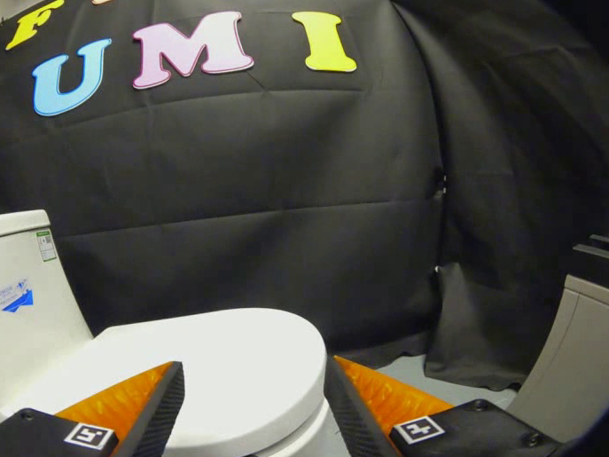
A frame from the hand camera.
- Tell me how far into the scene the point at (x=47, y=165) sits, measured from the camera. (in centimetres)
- 64.4 centimeters
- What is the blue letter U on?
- The blue letter U is on the black cloth.
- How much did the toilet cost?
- I can't tell from the photo how much the toilet cost.
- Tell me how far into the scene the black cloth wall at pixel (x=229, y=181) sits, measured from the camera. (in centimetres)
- 79.7 centimeters
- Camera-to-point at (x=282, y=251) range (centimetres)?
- 85.1 centimeters
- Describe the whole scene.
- A white toilet with its lid closed stands in front of a wall covered in black cloth, with colourful letters stuck on it near the top. A greyish-beige object is partly visible at the right edge. Two orange and black gripper fingers with square black-and-white markers reach in from the bottom.
